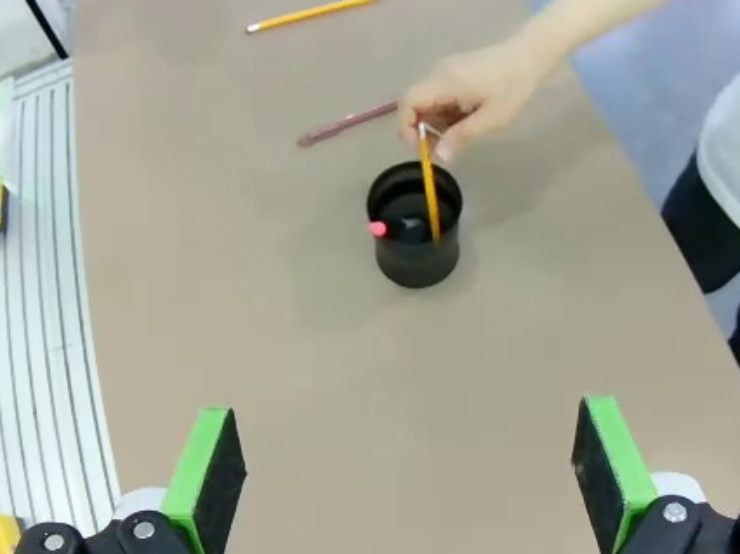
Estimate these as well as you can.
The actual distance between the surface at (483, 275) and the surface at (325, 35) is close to 36.9 cm.
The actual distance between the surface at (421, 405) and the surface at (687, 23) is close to 195.5 cm.
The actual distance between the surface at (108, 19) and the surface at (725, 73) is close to 186.0 cm.
